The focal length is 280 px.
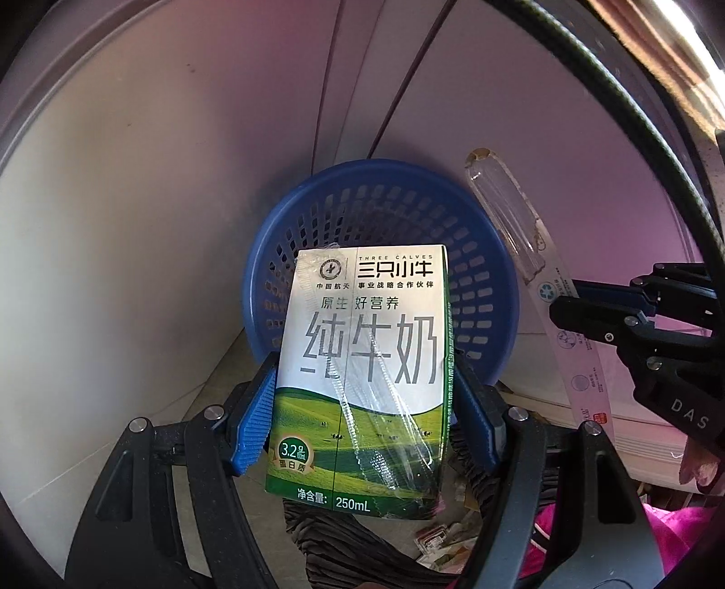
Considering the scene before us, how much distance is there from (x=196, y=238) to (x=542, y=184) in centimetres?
25.9

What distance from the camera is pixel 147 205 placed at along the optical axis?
101 millimetres

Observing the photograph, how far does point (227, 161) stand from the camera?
0.466ft

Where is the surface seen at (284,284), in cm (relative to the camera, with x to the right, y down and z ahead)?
(-7.6, -0.3, 26.1)

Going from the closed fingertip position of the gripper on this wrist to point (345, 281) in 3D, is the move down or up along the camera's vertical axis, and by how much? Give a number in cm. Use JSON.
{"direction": "up", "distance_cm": 3.7}

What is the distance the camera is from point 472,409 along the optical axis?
0.259ft

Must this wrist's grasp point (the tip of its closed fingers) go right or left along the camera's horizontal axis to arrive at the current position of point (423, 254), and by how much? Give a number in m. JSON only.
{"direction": "right", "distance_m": 0.023}

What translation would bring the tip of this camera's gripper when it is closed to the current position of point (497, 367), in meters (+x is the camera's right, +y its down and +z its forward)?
(0.129, 0.043, 0.109)

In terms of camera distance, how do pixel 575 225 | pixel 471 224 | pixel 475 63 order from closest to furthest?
pixel 475 63 → pixel 575 225 → pixel 471 224

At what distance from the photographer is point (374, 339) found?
96 mm

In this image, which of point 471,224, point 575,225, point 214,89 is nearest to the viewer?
point 214,89

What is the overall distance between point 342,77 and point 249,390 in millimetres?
220

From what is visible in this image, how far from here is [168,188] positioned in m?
0.109

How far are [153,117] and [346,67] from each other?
0.506ft

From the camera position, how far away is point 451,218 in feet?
0.857

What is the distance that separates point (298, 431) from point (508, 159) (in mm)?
221

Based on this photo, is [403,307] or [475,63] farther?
[475,63]

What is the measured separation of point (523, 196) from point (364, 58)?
0.553 feet

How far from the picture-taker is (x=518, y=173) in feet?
0.598

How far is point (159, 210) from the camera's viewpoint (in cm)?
11.2

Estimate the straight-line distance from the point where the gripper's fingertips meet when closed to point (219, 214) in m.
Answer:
0.144

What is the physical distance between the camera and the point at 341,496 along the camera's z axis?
7.4cm

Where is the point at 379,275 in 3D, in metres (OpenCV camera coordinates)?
(0.006, -0.004, 0.105)

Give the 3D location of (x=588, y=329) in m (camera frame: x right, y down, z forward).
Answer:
(0.104, 0.019, 0.097)

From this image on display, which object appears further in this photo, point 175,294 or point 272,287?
point 272,287

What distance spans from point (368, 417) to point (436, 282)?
53mm
